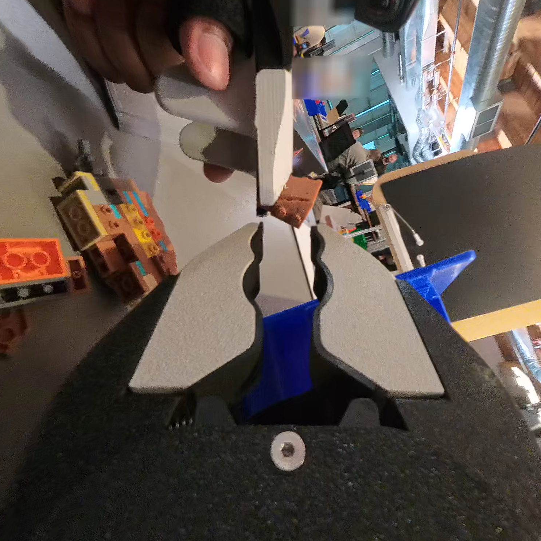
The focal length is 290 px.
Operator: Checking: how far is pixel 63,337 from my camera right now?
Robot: 13 cm
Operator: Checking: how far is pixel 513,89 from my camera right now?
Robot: 389 cm
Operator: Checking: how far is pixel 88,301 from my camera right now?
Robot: 15 cm
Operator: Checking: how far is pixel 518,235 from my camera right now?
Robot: 51 cm
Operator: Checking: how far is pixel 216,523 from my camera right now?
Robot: 5 cm
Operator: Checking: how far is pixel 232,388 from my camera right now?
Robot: 7 cm
